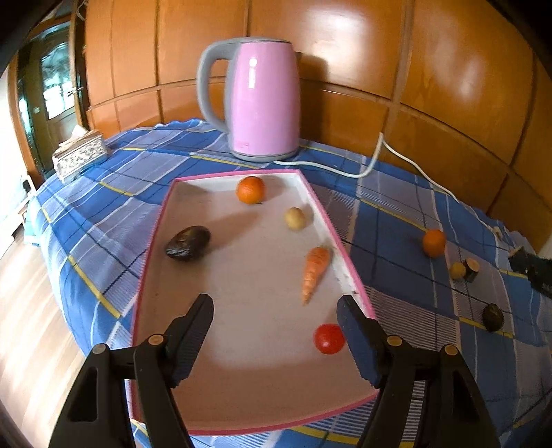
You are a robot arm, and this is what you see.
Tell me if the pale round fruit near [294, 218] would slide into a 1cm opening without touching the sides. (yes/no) no
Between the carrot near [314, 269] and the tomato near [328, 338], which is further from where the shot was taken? The carrot is the more distant one.
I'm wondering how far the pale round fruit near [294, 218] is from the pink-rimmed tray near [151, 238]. Around 15.8cm, point to point.
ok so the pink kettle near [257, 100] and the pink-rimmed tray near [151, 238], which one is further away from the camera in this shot The pink kettle is more distant.
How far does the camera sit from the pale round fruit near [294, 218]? Looks like 24.0cm.
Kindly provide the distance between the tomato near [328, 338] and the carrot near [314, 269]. 7.0cm or so.
